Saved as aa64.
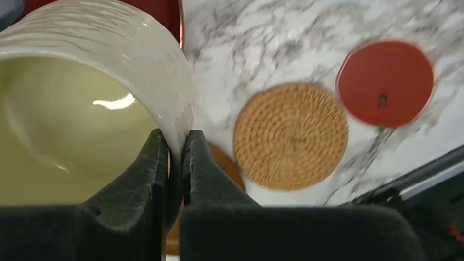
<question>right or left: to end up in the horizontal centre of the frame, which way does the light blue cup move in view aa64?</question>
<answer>Right</answer>
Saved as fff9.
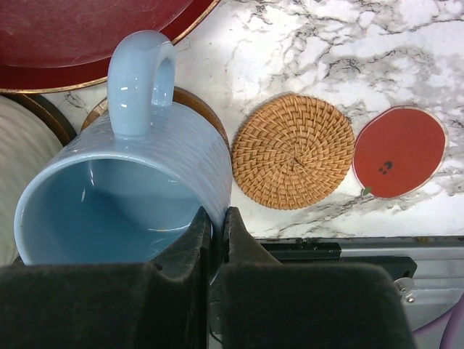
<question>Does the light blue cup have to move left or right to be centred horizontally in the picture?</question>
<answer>Right</answer>
